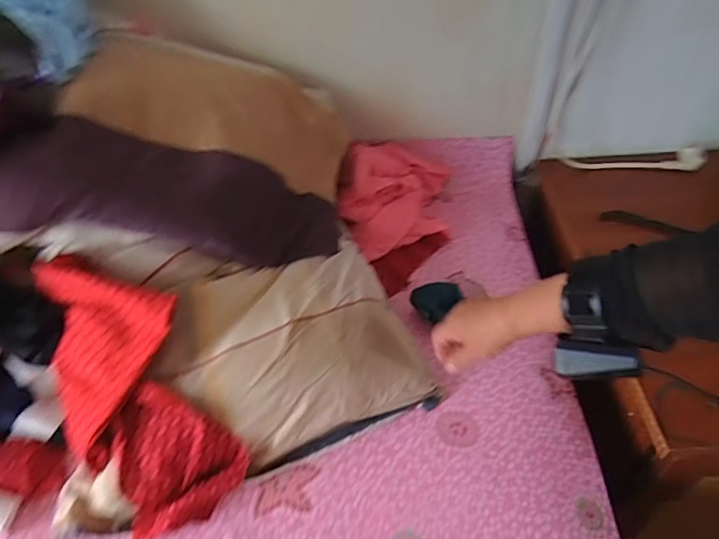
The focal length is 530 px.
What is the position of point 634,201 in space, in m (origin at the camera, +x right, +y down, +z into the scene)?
(0.488, -0.121, 0.923)

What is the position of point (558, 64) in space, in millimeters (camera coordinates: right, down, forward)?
(299, -308, 783)

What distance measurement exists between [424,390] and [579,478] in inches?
7.77

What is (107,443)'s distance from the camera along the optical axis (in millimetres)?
558

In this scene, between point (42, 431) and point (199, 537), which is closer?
point (199, 537)

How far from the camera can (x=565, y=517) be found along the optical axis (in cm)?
55.6

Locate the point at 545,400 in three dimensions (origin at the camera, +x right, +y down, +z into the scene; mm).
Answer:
(232, 163, 654)

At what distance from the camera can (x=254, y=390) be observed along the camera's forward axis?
0.575 meters

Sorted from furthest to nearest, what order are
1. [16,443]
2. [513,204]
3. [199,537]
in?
[513,204], [16,443], [199,537]

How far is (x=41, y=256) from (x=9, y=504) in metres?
0.271

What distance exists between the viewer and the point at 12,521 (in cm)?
58.1

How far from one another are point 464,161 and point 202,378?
0.597 metres

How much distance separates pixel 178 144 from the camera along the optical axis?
68.3cm

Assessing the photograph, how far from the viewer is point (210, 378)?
0.580 m

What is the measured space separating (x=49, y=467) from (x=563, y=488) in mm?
580

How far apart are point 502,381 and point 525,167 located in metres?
0.448

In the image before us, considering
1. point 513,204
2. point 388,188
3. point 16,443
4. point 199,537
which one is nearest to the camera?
point 199,537

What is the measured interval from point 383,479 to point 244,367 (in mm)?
201

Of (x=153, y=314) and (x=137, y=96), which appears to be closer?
(x=153, y=314)

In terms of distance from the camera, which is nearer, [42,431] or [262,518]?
[262,518]

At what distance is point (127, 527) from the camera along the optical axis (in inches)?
22.44

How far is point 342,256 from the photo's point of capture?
71.6cm

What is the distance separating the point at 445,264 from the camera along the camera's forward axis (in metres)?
0.819
